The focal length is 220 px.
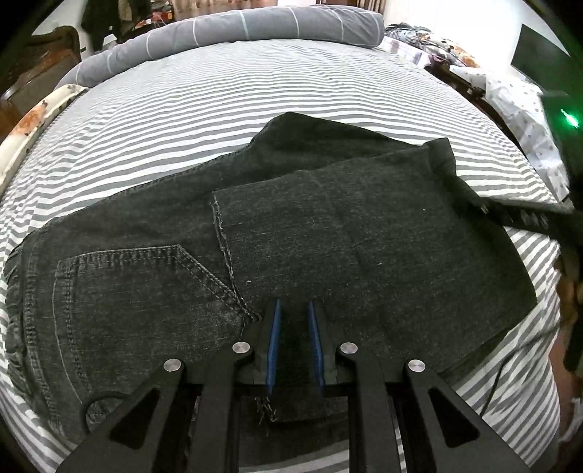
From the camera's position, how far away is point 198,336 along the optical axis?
0.105 meters

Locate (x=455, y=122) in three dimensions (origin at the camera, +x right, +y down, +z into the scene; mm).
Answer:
(326, -246, 308)

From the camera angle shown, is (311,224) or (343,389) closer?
(343,389)

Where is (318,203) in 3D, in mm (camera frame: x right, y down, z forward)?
(17, -28, 146)

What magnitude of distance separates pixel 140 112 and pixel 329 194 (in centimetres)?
31.5

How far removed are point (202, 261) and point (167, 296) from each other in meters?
0.031

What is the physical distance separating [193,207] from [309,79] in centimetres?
31.4

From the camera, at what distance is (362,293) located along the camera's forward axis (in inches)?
4.80

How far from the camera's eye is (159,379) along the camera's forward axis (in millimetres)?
56

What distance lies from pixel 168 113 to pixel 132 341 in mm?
277

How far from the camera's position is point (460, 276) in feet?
0.432

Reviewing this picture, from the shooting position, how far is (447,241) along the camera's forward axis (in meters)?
0.146

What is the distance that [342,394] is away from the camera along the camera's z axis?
63mm

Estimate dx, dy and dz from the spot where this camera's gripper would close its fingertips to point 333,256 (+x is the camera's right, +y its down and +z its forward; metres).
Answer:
(0.024, -0.029, 0.000)

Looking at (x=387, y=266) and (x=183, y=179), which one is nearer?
(x=387, y=266)

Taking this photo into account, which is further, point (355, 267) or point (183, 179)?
point (183, 179)

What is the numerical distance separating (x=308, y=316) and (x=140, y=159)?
0.715 ft

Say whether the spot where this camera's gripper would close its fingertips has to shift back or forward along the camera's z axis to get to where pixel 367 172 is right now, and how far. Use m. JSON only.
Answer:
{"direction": "forward", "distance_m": 0.038}

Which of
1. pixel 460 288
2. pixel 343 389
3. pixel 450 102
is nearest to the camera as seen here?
pixel 343 389

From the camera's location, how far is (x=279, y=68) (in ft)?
1.092

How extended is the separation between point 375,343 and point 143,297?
0.138 meters

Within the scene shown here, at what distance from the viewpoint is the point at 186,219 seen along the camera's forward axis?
0.460 feet

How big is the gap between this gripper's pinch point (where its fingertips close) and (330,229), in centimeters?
5.1

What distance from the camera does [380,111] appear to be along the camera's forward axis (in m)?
0.259

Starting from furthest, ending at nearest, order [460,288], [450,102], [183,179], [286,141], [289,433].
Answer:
1. [450,102]
2. [286,141]
3. [183,179]
4. [460,288]
5. [289,433]

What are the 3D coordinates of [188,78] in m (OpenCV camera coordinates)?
(-0.199, -0.323, 0.306)

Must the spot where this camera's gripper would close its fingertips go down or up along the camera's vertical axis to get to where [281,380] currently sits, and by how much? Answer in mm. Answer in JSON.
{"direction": "down", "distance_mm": 33}
